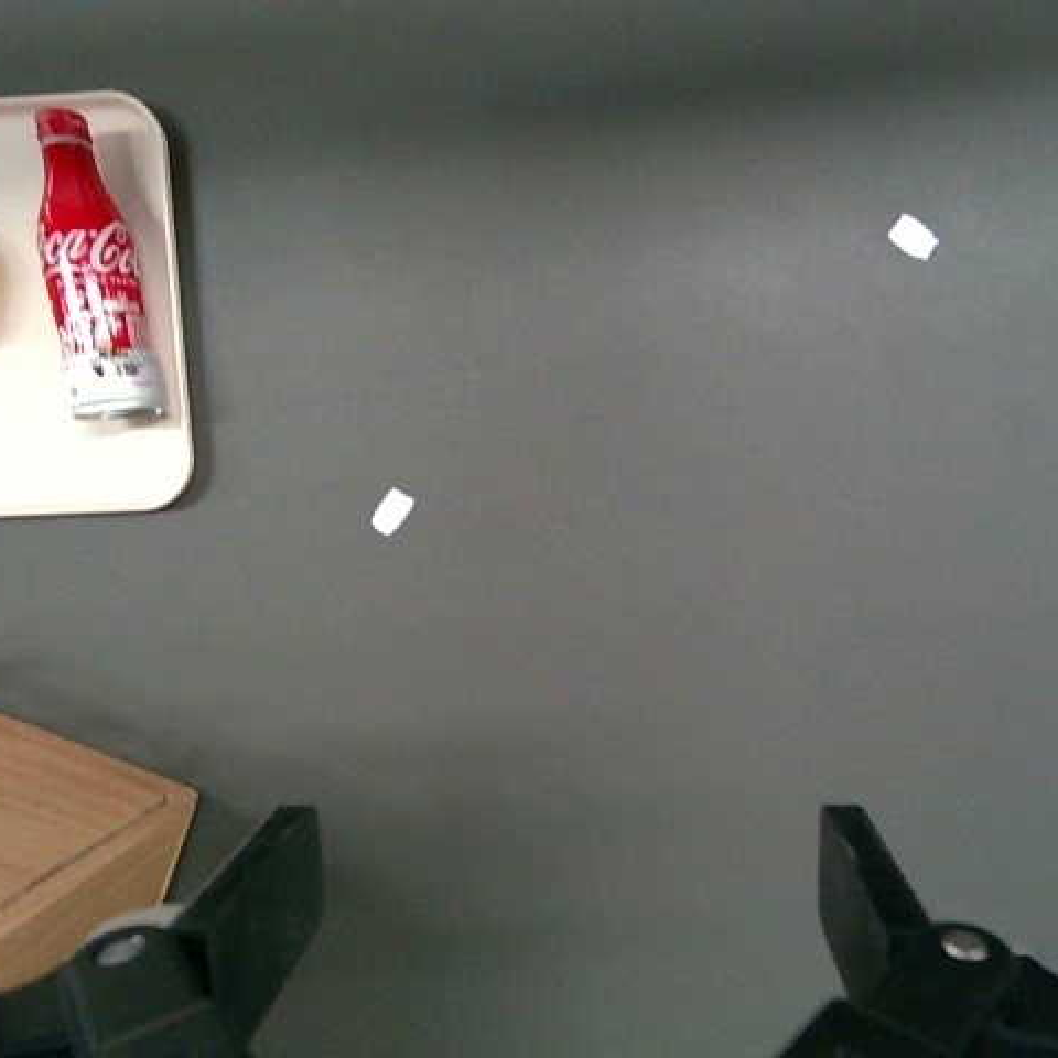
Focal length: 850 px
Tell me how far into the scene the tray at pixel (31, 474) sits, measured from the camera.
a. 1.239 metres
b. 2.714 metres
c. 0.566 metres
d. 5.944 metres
c. 0.566 metres
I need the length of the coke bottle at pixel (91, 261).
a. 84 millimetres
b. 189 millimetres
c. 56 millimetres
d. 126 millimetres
b. 189 millimetres
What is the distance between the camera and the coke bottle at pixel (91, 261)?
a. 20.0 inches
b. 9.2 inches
a. 20.0 inches
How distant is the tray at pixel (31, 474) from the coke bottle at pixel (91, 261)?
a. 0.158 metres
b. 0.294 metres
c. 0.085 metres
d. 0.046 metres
a. 0.158 metres
